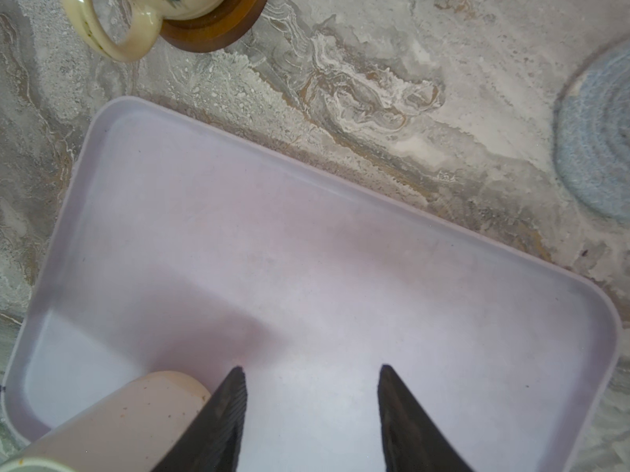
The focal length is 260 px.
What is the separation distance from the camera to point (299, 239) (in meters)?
0.193

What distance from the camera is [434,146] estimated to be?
0.607 ft

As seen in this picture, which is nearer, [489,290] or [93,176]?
[489,290]

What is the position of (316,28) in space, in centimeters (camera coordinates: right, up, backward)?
(0.1, 14.4, -19.4)

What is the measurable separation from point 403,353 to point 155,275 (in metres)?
0.193

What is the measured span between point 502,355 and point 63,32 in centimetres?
41.5

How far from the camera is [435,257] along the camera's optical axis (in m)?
0.182

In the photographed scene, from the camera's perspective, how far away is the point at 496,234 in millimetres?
180

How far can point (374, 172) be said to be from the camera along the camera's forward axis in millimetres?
190

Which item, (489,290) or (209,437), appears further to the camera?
(489,290)

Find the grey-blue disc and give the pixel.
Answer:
(624, 134)

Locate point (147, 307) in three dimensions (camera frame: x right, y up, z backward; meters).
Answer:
(-0.133, -0.052, -0.207)

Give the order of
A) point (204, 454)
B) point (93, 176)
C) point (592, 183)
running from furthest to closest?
point (93, 176), point (592, 183), point (204, 454)

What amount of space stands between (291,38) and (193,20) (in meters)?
0.074

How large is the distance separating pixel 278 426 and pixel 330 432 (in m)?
0.037

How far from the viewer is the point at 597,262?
0.174 meters

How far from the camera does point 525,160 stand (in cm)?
17.8

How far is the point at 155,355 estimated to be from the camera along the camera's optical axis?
206 millimetres
